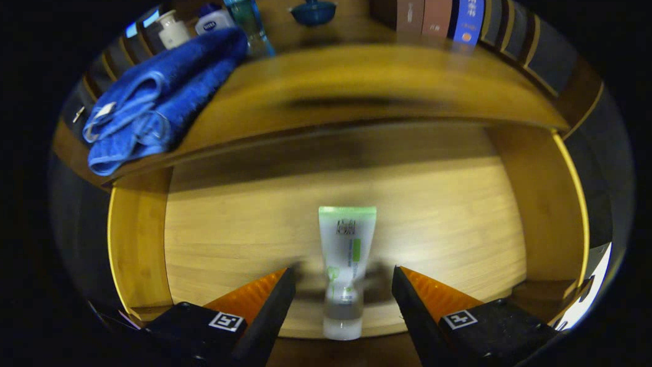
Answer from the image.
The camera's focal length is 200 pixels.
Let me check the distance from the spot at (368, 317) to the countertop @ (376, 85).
That's roughly 22.1 cm.

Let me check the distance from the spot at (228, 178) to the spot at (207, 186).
That's roughly 3.7 cm.

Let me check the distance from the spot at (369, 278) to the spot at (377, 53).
That's roughly 24.2 cm.

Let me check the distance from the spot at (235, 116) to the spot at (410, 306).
That's roughly 17.8 cm.

